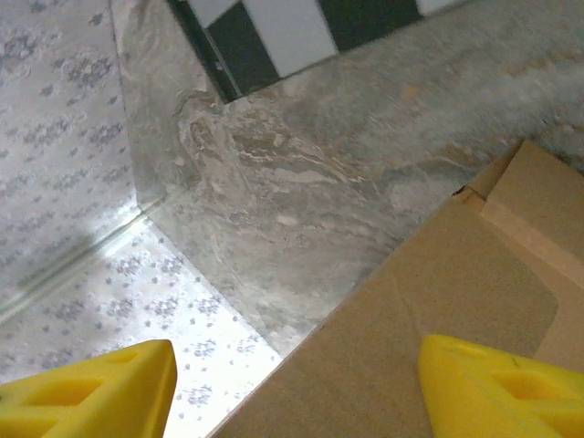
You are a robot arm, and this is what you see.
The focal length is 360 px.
Prompt: Does the black-and-white checkered board at [250, 43] lie within 20 cm of the gripper's fingertips in a direct line? Write 1 for yes and 0 for no.
Response: 1

Prompt: Moving left or right — which one takes the gripper toward the cardboard at [489, 274]?
Response: Right

Prompt: Taking the cardboard at [489, 274] as the reference, is the black-and-white checkered board at [250, 43] closer or farther from the camera's point of view?
Response: Farther

Prompt: Assuming the cardboard at [489, 274] stays put, should the black-and-white checkered board at [250, 43] be carried down or up in the picture to reach it?
Response: Down

